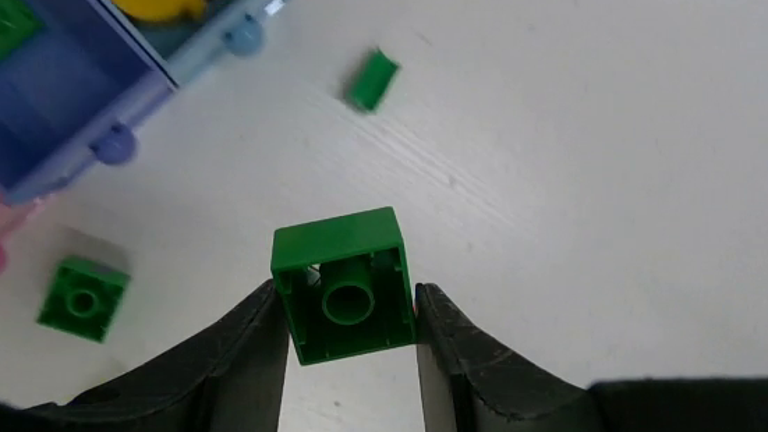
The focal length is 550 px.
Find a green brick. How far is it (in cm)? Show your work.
Location: (338, 268)
Edges: (330, 218), (356, 354)
Size in pixels = sqrt((356 - 330)**2 + (354 - 218)**2) = 138 px
Physical size ~ 3.7 cm
Distance = focal length * physical size / size in pixels = 550 * 3.7 / 138 = 14.7 cm
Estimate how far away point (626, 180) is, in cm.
35.3
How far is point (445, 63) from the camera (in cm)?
30.7
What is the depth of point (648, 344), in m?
0.380
